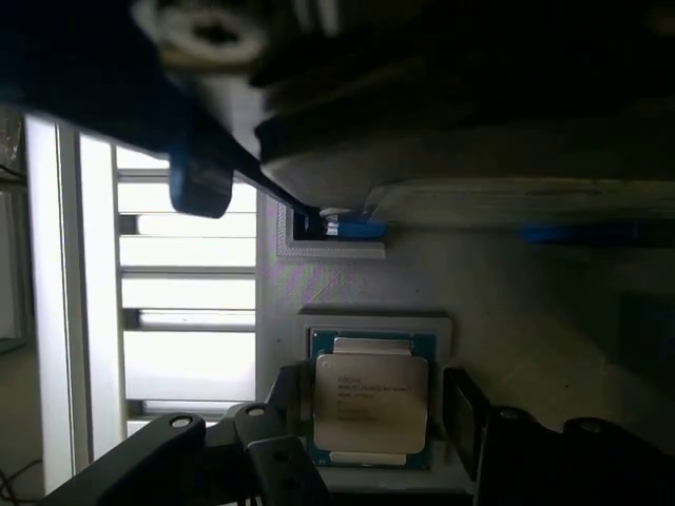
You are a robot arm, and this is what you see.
Prompt: what is distance of the point at x=521, y=234 to the camera
I need it in cm. Return JSON.
Response: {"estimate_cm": 16.1}

Prompt: how far between the point at x=521, y=234 and the point at x=590, y=278
I need it in cm. Return JSON.
Response: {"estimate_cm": 3.2}

Prompt: please estimate depth for the point at x=424, y=266
I need it in cm. Return JSON.
Response: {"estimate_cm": 16.2}

